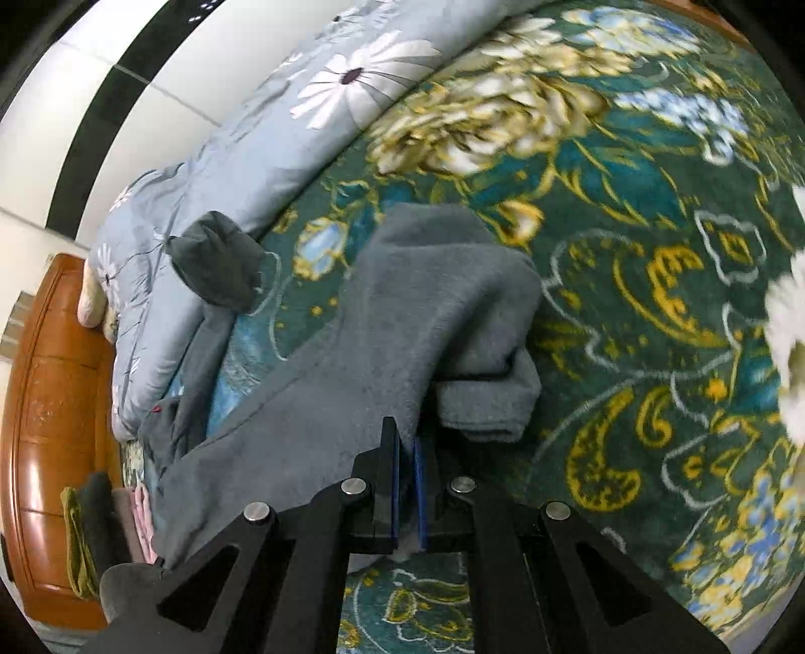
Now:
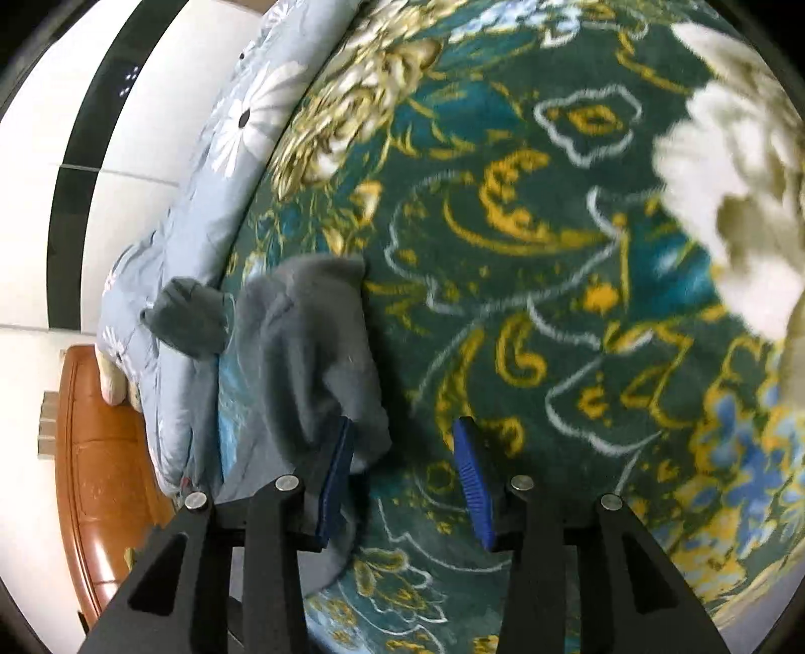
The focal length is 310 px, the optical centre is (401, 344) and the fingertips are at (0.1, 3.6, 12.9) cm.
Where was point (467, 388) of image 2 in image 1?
[605, 439]
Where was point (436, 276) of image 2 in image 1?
[598, 328]
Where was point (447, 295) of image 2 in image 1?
[606, 350]
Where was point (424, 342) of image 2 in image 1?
[574, 387]
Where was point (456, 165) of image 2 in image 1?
[628, 231]
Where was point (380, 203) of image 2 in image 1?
[540, 230]
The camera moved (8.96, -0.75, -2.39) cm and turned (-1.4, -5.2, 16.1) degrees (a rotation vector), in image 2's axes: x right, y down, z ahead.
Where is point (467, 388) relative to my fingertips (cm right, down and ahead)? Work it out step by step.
Same point in image 1: (605, 439)
Lens distortion: too large to triangulate
Depth by eye ≈ 13.7 cm
Right of the camera = (x − centre x) × depth ÷ focal length = (467 − 401) × 13.7 ÷ 310 = 2.9 cm
Down from the camera = (y − centre y) × depth ÷ focal length = (388 − 344) × 13.7 ÷ 310 = 1.9 cm
From the fingertips = (right, down, depth) − fingertips = (2.9, 1.9, 13.7) − (0.1, 3.6, 12.9) = (2.8, -1.7, 0.8) cm
Between the fingers? maybe
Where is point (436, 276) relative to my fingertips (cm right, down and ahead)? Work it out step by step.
Same point in image 1: (598, 328)
Lens distortion: too large to triangulate
Depth by eye ≈ 15.0 cm
Right of the camera ≈ 1.8 cm
Down from the camera ≈ -3.4 cm
From the fingertips = (right, down, depth) − fingertips = (1.8, -3.4, 15.0) − (0.1, 3.6, 12.9) = (1.7, -7.0, 2.1) cm
Between the fingers? no
